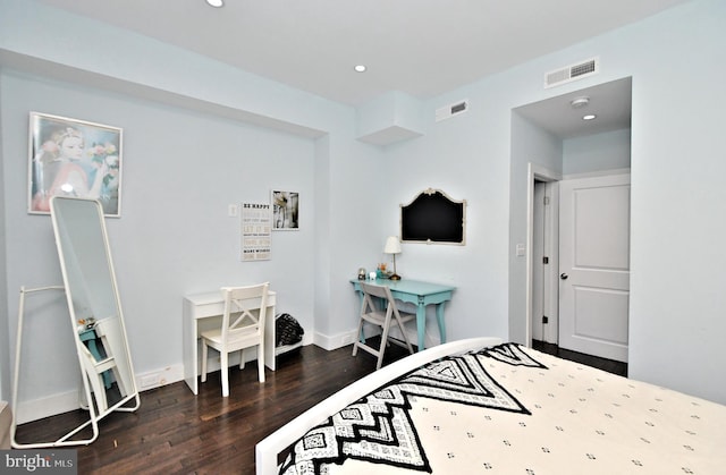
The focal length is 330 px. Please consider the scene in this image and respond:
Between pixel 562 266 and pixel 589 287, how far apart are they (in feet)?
1.09

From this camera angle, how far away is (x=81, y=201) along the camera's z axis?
234 cm

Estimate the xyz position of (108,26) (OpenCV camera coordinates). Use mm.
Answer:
(-1794, -1486, 2342)

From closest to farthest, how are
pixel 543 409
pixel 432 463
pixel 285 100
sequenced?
pixel 432 463
pixel 543 409
pixel 285 100

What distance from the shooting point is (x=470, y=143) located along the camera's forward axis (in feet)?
10.9

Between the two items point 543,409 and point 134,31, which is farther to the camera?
point 134,31

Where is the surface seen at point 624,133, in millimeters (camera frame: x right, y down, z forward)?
(2654, -1059, 3375)

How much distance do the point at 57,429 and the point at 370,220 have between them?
10.6 ft

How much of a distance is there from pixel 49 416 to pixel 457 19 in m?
4.00

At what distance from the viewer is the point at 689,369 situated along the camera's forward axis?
7.00 ft

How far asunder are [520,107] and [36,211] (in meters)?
3.86

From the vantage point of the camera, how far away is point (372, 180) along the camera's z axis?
415 centimetres

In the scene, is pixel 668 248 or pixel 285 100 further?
pixel 285 100

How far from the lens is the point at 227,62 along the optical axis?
9.48ft

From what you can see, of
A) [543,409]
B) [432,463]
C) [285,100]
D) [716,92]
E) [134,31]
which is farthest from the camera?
[285,100]

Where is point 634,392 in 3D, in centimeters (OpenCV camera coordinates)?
(123, 70, 151)

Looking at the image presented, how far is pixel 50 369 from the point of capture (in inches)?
93.9

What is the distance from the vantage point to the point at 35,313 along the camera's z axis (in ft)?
7.66

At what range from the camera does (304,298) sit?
388 centimetres

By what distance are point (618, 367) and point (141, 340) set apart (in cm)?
439

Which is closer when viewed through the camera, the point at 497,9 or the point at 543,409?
the point at 543,409

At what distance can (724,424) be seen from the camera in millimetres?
1267

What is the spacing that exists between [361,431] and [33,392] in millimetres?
2604
